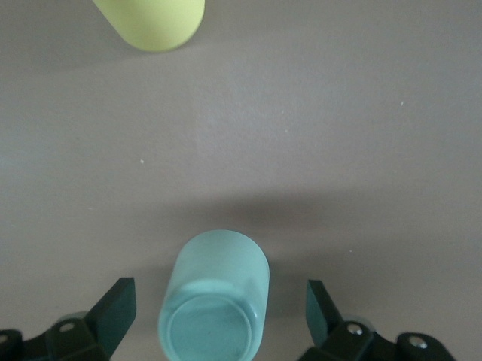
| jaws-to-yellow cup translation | Left by 4.8 centimetres, up by 15.9 centimetres, forward by 4.6 centimetres. |
